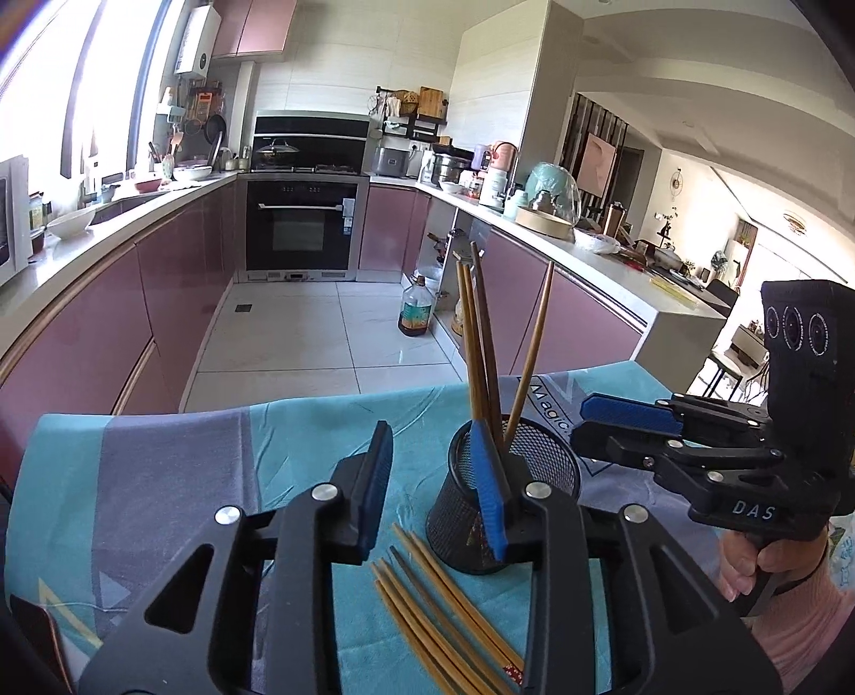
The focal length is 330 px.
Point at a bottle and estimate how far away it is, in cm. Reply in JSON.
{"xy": [417, 300], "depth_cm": 177.8}
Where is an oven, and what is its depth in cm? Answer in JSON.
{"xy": [304, 221], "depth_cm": 196.6}
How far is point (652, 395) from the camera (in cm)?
44.9
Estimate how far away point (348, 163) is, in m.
2.15
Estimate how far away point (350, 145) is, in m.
2.09
